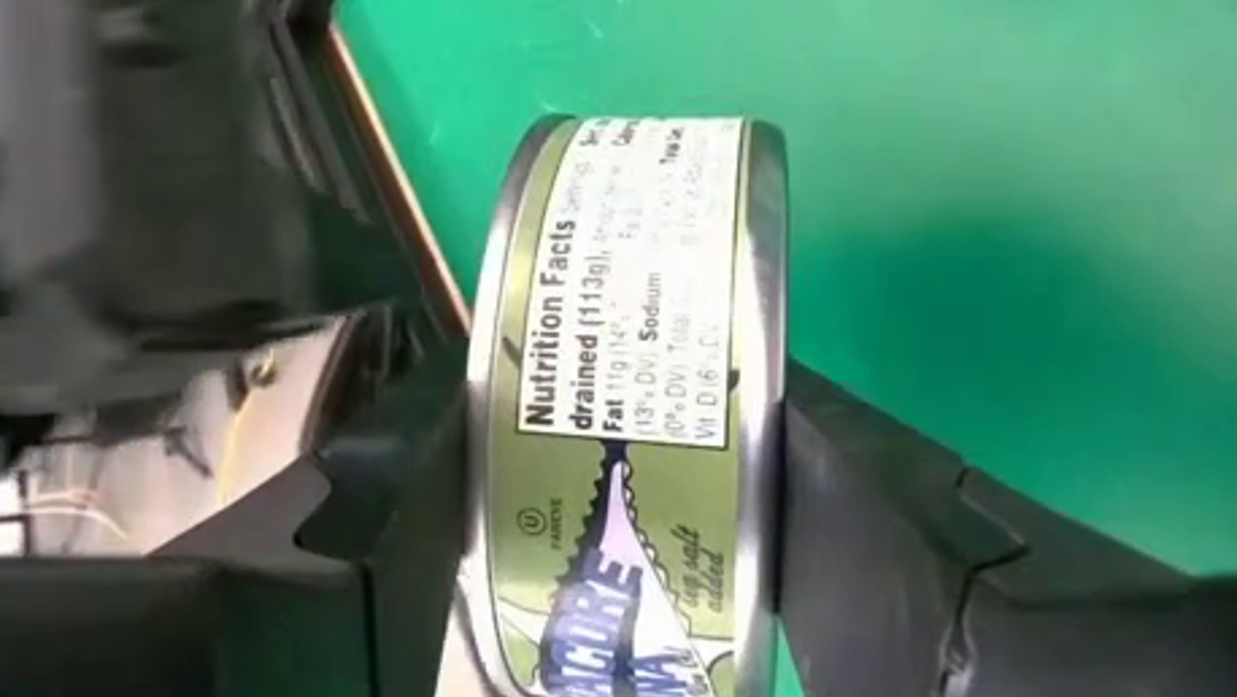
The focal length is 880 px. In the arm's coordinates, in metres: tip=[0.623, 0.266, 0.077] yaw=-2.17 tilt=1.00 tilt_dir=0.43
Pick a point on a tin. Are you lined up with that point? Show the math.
Tin: at (625, 411)
Spot straight below the gripper: (949, 358)
Error right in the image ≈ 0.017 m (as if seen from straight overhead; perspective puts the point's pixel left of the landing spot)
Error up in the image ≈ -0.002 m
Image right, in the arm's axes = (cos(yaw), sin(yaw)) = (cos(-2.17), sin(-2.17)) = (-0.564, -0.826)
Image up, in the arm's axes = (-sin(yaw), cos(yaw)) = (0.826, -0.564)
Move = error right · image right + error up · image up = 0.017 · (-0.564, -0.826) + (-0.002) · (0.826, -0.564) = (-0.011, -0.013) m
Goal = tip + move = (0.623, 0.266) + (-0.011, -0.013) = (0.612, 0.253) m
Distance to move = √((-0.011)² + (-0.013)²) = 0.017 m
Lined up (within 0.02 m)? 0.017 < 0.02, so yes
